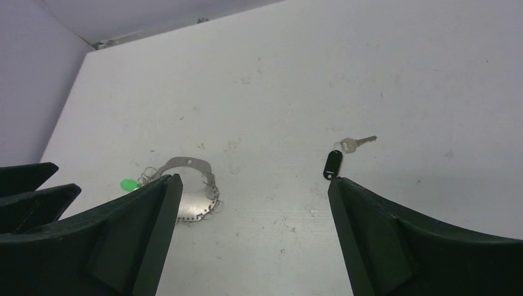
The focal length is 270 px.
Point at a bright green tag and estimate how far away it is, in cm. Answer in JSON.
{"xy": [129, 184], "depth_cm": 55.5}
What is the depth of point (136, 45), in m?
0.766
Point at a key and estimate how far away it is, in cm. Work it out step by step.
Pixel: (349, 145)
Edges: (341, 147), (376, 138)
Apparent span = √((376 - 341)² + (147 - 138)²) = 36 px
Real span ≈ 5.2 cm
Depth = focal length × real span / apparent span = 270 × 5.2 / 36 = 39.0 cm
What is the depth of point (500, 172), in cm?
32.5
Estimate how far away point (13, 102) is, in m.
0.680
